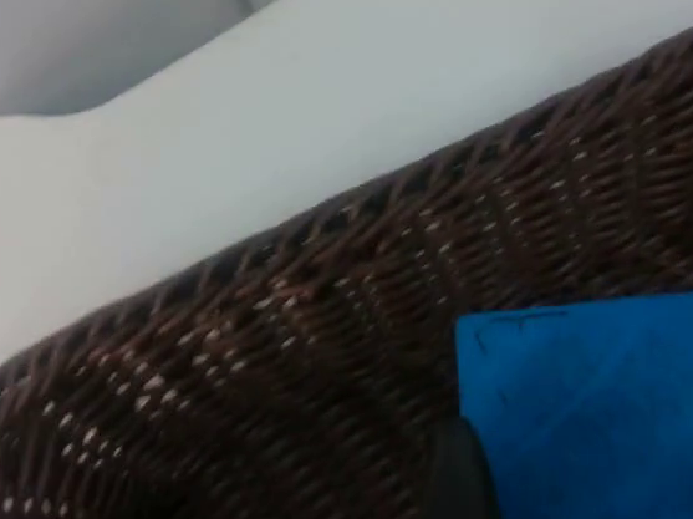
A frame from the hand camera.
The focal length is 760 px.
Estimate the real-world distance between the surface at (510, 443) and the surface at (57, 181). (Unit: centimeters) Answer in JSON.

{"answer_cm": 24.9}

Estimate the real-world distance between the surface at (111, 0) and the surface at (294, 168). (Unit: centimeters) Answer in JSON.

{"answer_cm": 11.1}

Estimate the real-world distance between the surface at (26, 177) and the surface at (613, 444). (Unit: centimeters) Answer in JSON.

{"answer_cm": 27.2}

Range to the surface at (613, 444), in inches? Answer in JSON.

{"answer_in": 4.5}

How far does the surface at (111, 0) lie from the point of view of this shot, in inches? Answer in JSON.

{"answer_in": 12.8}

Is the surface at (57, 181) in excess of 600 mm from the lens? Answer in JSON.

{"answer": false}

